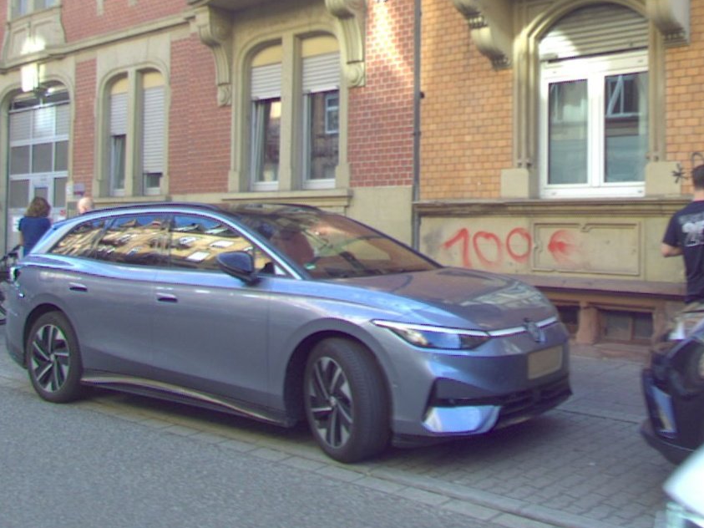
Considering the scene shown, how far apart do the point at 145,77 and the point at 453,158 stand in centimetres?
691

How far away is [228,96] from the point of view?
12043mm

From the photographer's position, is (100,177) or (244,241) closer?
(244,241)

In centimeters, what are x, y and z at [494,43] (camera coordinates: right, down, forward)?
(148, -222, 845)

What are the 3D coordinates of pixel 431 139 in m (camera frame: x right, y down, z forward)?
(0.92, -1.40, 9.55)

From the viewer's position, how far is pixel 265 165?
1246 centimetres

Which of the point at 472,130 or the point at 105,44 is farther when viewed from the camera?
the point at 105,44

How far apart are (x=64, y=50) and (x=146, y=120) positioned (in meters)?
2.74

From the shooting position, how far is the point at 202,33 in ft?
38.9

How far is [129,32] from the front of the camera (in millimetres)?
13961

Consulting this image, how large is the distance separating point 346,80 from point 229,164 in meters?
2.53

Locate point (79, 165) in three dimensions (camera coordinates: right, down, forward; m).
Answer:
(-4.91, -1.76, 15.32)

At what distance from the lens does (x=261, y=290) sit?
17.4 feet

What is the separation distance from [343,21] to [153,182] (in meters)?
5.55

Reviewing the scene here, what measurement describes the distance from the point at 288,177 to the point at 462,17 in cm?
335

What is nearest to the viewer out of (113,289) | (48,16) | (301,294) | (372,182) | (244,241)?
(301,294)

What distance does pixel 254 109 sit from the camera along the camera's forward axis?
39.5ft

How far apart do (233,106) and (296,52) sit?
4.64ft

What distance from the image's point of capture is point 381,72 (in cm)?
1003

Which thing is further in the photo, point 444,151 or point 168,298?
point 444,151

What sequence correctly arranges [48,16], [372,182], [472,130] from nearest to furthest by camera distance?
[472,130] < [372,182] < [48,16]

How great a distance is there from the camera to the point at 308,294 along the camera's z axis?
505cm

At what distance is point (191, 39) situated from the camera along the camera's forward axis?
41.6 ft
